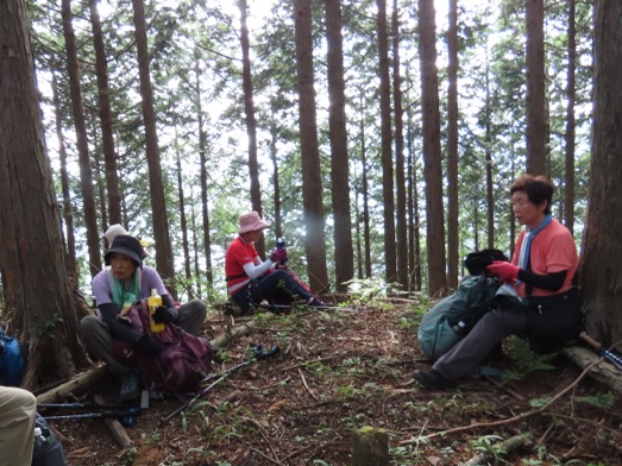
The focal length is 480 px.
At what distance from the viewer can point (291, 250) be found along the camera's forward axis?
28563 millimetres

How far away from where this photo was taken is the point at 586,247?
466cm

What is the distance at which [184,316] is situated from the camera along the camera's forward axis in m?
5.14

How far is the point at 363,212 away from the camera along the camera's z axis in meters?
28.9

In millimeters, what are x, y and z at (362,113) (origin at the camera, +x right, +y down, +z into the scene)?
(2422, -5841, 24734)

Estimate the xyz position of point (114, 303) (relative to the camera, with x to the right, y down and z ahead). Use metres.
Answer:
(-1.93, 0.70, 4.47)

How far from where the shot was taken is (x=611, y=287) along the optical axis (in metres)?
4.40

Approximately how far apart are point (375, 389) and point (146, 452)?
6.78ft

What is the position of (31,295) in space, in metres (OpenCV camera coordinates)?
(-2.78, 0.62, 4.45)

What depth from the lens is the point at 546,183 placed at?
4516 mm

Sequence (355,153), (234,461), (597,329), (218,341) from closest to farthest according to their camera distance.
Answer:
(234,461) → (597,329) → (218,341) → (355,153)

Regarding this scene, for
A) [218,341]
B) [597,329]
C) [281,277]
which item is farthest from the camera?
[281,277]

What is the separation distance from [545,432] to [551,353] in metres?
1.09

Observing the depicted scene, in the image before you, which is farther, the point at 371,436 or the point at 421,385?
the point at 421,385

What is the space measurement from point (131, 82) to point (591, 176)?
14.2 meters

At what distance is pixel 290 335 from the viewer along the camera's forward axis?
5985mm

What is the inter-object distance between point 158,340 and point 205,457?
136 cm

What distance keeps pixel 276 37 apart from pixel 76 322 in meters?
12.6

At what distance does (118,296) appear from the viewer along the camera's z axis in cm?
469

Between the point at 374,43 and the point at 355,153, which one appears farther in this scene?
the point at 355,153

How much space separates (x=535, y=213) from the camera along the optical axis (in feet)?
14.8

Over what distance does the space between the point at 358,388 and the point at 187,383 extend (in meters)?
1.62
